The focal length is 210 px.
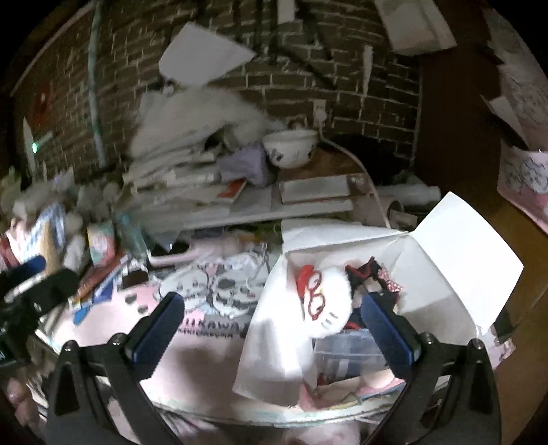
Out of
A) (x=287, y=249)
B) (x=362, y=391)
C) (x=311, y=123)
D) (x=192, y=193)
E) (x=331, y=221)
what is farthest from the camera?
(x=311, y=123)

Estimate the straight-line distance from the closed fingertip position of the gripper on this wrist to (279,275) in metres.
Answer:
0.067

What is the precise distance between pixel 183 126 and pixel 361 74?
1.831ft

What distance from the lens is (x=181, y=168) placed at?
407 millimetres

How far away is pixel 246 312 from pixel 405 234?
251mm

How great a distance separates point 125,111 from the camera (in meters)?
0.537

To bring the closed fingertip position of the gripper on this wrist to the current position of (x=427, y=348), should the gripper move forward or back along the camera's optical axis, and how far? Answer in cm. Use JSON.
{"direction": "back", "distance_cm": 7.5}

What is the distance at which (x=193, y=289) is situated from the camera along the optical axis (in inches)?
13.65

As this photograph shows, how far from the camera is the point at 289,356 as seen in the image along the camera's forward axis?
0.133 meters

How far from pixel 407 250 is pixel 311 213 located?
18.9cm

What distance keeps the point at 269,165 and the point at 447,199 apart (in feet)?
1.098

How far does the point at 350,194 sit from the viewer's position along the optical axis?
36.7 centimetres

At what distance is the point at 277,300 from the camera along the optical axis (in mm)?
175

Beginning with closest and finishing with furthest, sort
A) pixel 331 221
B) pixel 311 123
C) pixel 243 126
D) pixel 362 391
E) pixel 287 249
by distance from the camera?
pixel 362 391
pixel 287 249
pixel 331 221
pixel 243 126
pixel 311 123

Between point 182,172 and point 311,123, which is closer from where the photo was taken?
point 182,172

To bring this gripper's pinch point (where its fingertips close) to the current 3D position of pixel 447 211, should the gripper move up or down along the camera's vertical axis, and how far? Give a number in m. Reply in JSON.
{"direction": "up", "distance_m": 0.059}

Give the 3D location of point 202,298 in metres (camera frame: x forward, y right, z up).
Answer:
(0.331, -0.121, -0.114)

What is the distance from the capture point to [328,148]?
1.488 feet

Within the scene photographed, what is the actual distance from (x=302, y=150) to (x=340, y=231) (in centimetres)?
20.1

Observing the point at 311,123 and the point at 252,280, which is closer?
the point at 252,280

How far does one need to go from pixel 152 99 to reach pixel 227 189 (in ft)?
1.407

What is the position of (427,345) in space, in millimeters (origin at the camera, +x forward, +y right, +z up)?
(56, 59, -44)

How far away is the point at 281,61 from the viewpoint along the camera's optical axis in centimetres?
48.2

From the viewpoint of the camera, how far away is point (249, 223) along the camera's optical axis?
477mm

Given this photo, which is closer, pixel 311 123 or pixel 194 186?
pixel 194 186

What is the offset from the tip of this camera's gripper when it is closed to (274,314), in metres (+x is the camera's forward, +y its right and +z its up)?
(0.039, -0.001, -0.033)

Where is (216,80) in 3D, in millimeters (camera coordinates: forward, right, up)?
(514, -178, 473)
